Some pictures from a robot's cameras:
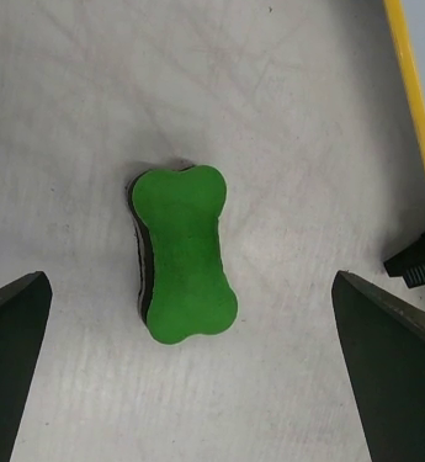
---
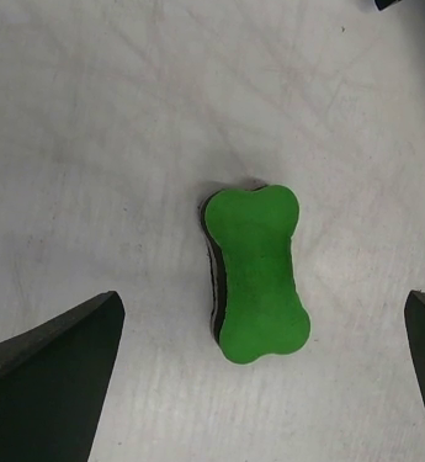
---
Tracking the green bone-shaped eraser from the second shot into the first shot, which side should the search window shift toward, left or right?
left
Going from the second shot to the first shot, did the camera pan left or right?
right
